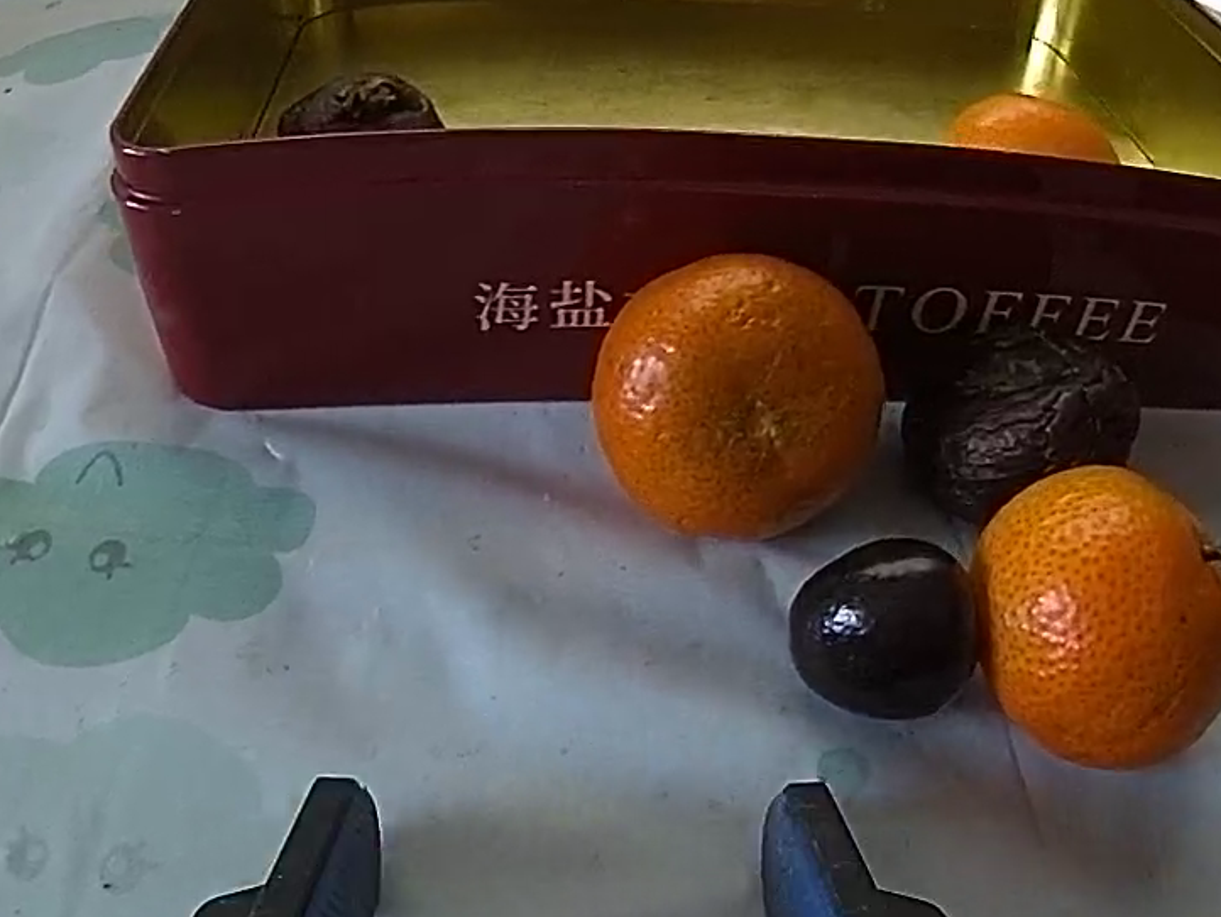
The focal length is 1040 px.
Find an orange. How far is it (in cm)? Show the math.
Location: (733, 393)
Edges: (592, 395), (883, 395)
Apparent size = 883 - 592 = 291 px
Real size ~ 4.1 cm
Distance = focal length * real size / apparent size = 1040 * 4.1 / 291 = 14.7 cm
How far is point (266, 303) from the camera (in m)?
0.16
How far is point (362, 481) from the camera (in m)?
0.16
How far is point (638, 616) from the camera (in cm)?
14.8
